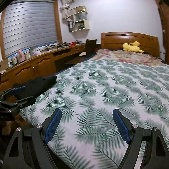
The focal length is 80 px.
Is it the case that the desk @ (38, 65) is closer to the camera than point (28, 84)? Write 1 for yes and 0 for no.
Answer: 0
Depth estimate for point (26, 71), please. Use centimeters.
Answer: 91.0
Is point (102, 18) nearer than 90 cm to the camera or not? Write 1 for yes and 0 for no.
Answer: 0
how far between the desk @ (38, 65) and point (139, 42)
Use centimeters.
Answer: 192.2
